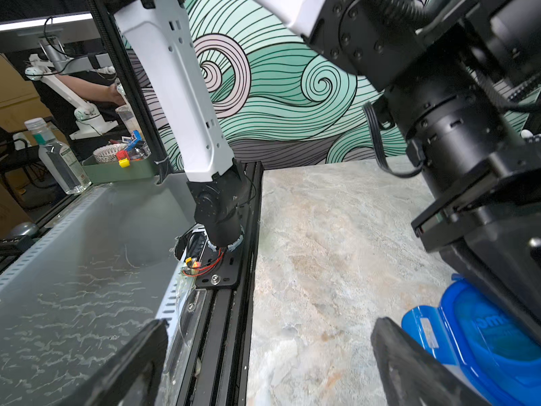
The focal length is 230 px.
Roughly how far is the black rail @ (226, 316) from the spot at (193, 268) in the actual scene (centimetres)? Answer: 9.3
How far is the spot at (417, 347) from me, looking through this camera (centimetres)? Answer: 7.7
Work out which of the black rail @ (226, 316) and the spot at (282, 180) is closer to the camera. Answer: black rail @ (226, 316)
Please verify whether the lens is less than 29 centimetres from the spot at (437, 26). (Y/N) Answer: Y
